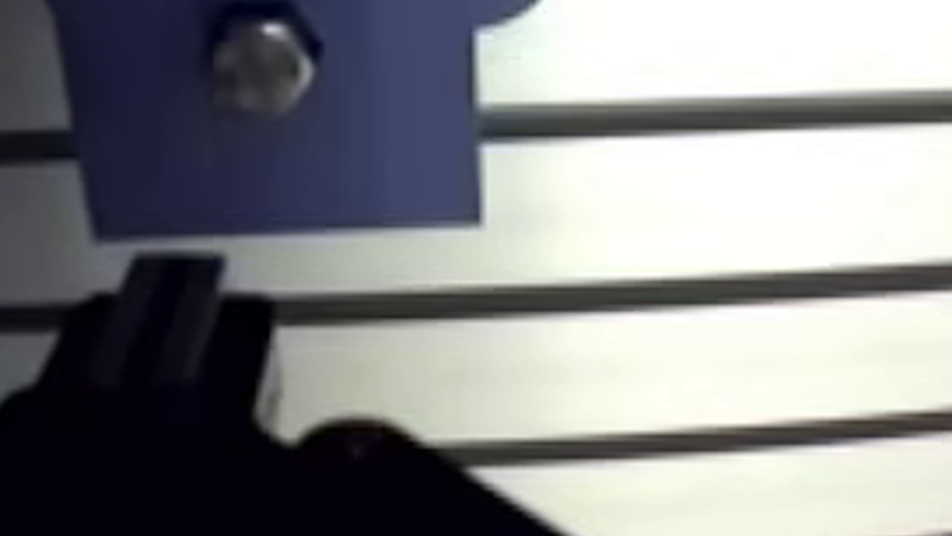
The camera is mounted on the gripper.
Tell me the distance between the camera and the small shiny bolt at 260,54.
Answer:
About 22.7 centimeters
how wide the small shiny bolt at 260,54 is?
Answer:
About 1.7 centimeters
